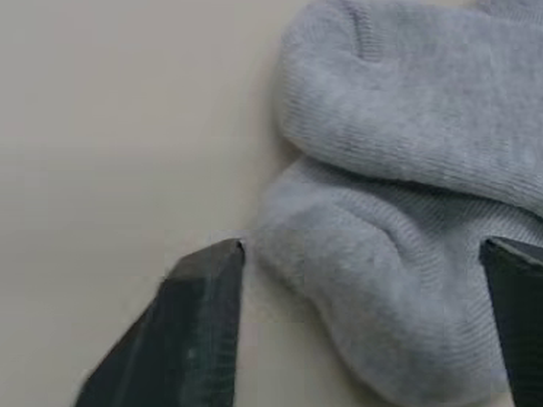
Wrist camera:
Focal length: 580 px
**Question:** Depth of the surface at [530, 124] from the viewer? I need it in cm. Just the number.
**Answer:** 14.8

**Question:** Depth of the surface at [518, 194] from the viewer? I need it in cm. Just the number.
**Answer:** 13.1

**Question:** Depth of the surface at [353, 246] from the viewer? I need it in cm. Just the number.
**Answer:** 11.5

